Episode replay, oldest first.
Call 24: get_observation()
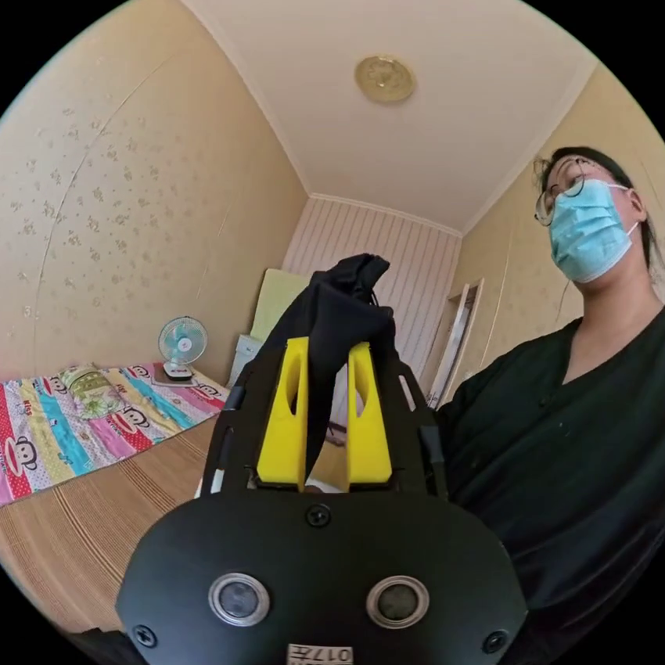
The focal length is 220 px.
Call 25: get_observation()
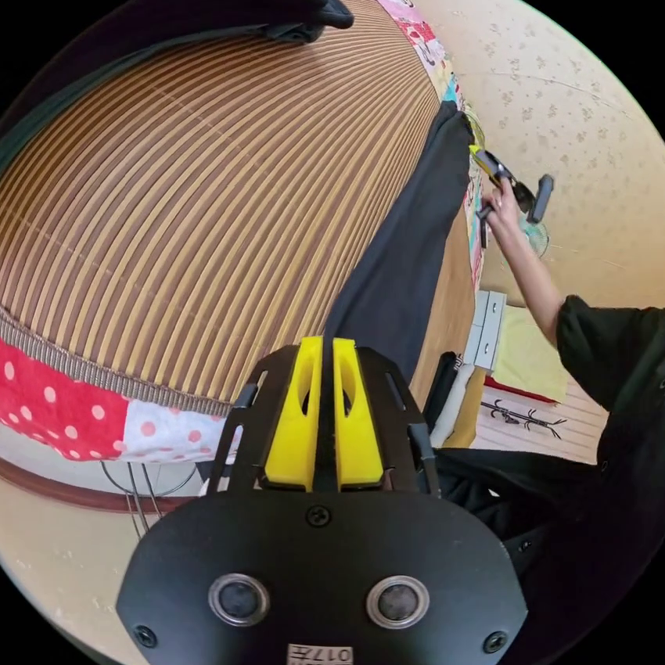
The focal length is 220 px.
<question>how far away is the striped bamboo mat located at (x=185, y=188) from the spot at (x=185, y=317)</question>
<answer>0.10m</answer>
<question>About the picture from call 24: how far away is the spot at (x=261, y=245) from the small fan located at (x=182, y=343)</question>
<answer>1.89m</answer>
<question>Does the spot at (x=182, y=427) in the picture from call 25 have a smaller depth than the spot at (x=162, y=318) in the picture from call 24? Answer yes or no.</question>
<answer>yes</answer>
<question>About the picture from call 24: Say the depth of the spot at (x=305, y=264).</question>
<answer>3.62m</answer>
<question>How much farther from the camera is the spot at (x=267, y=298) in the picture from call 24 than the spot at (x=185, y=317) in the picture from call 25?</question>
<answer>3.07m</answer>
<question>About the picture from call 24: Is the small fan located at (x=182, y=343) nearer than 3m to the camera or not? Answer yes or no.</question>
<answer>yes</answer>
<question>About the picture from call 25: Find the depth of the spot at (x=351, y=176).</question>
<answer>0.28m</answer>
